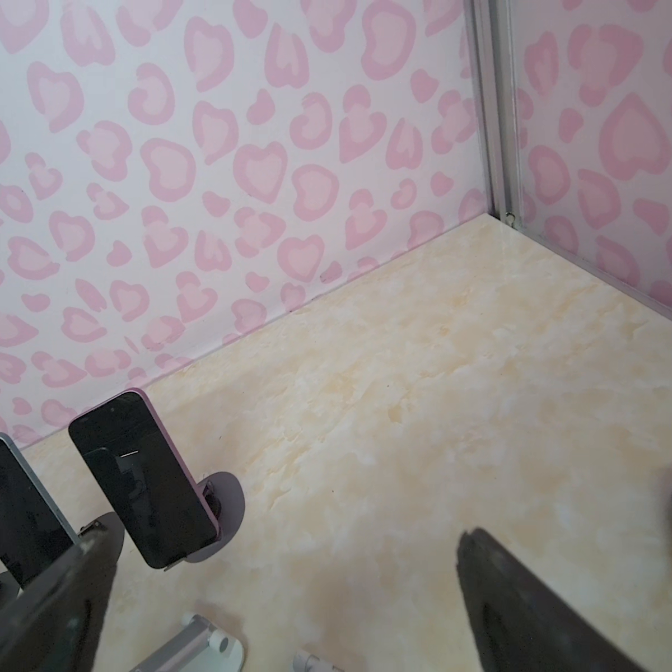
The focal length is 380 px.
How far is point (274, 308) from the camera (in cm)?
61.3
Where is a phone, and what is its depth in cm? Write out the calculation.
Position in the image: (123, 442)
Opposite edges: (101, 404), (187, 555)
Span in pixels = √((187 − 101)² + (555 − 404)²) = 174 px
Actual span ≈ 14.4 cm
Depth = focal length × actual span / span in pixels = 380 × 14.4 / 174 = 31.4 cm
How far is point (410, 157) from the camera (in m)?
0.518
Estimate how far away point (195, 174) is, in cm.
49.4
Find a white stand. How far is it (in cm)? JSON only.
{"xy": [201, 649], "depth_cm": 27.7}
